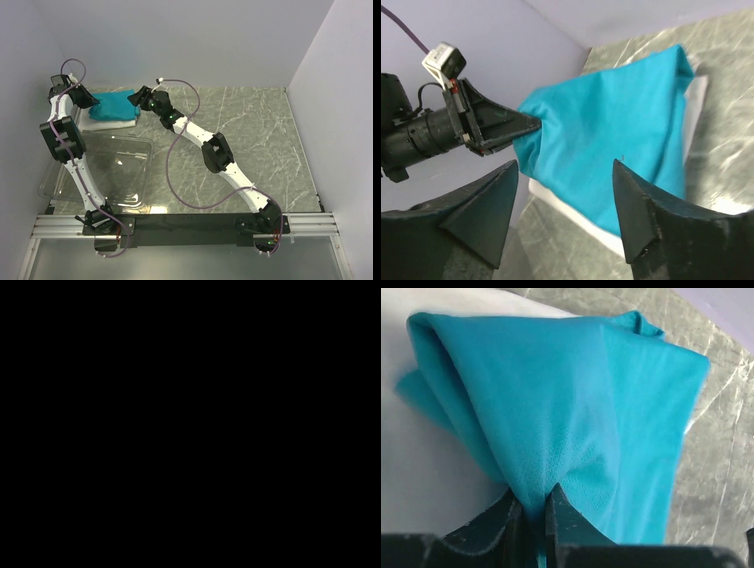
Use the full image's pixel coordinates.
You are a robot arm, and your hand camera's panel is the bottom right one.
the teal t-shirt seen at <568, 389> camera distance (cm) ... 15.3
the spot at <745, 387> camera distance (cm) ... 41.3
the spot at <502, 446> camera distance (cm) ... 11.5
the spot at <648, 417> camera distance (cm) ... 25.5
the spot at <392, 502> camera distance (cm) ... 17.5
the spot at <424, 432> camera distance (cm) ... 18.2
